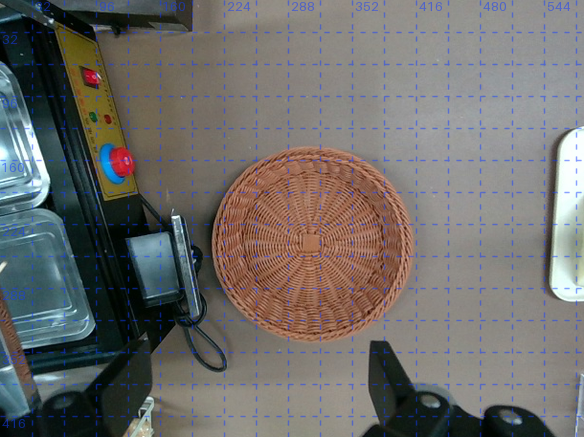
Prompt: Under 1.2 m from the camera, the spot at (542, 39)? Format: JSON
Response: {"value": true}

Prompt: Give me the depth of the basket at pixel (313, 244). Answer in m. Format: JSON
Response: {"value_m": 0.577}

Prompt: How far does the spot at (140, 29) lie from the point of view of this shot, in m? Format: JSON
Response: {"value_m": 0.557}

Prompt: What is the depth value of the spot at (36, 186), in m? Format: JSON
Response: {"value_m": 0.480}

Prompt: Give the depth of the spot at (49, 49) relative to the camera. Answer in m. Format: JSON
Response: {"value_m": 0.435}

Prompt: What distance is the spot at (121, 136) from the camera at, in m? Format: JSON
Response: {"value_m": 0.563}

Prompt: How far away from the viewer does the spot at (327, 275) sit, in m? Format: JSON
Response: {"value_m": 0.587}

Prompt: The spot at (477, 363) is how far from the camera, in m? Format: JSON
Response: {"value_m": 0.611}

